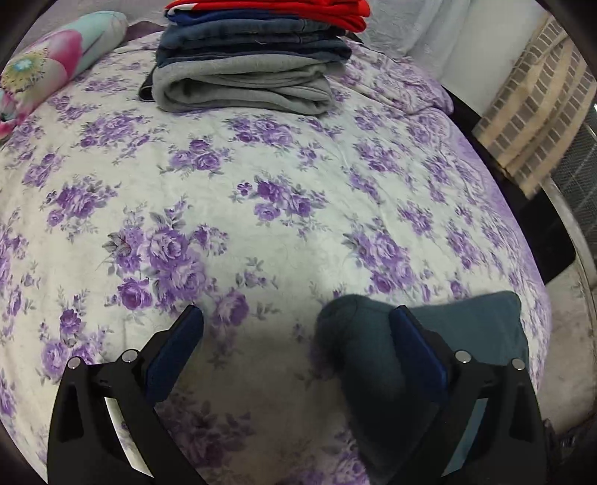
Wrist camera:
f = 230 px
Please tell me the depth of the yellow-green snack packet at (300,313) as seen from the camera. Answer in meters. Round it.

I don't see the yellow-green snack packet anywhere in the frame.

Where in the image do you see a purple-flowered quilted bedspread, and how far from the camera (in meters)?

(261,168), 0.17 m

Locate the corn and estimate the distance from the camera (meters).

I can't spot any corn.

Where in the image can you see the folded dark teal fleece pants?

(474,328)

